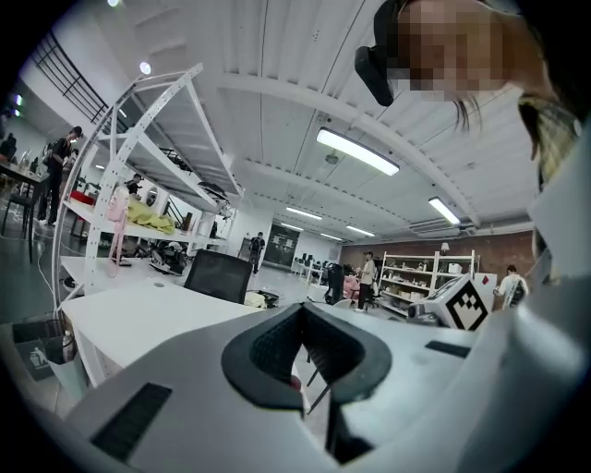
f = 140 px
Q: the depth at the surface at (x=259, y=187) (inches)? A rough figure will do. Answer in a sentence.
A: The surface at (x=259, y=187) sits 166in from the camera.
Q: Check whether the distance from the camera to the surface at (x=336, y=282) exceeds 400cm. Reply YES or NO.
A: NO
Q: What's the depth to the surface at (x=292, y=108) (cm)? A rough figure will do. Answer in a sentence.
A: From where the picture was taken, the surface at (x=292, y=108) is about 146cm away.
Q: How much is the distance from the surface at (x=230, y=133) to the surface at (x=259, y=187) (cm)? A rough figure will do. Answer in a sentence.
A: The real-world distance between the surface at (x=230, y=133) and the surface at (x=259, y=187) is approximately 217cm.
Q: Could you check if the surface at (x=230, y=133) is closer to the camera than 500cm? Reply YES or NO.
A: YES
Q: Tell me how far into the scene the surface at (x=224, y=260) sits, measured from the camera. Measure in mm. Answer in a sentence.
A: Along the camera's viewing axis, the surface at (x=224, y=260) is 1075mm out.
